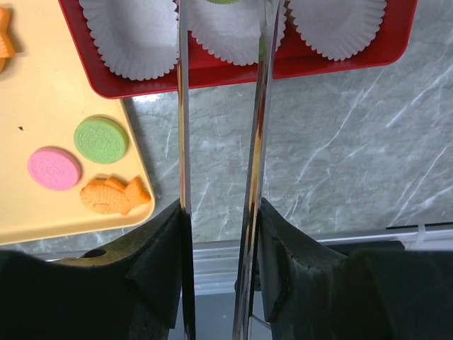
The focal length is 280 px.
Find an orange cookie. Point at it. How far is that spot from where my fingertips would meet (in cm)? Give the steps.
Where the fingertips would meet: at (222, 203), depth ≈ 14.9 cm
Orange cookie: at (104, 196), depth ≈ 26.7 cm
Ahead = object depth − fingertip depth = 26.7 − 14.9 = 11.8 cm
Right of the fingertips ≈ -11.8 cm
Down from the fingertips ≈ 0.9 cm
Distance = √(ahead² + right² + down²) = √(11.8² + (-11.8)² + 0.9²) = 16.7 cm
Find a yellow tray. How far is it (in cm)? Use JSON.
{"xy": [47, 95], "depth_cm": 22.8}
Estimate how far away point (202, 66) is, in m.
0.222
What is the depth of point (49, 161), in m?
0.254
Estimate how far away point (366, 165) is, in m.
0.294
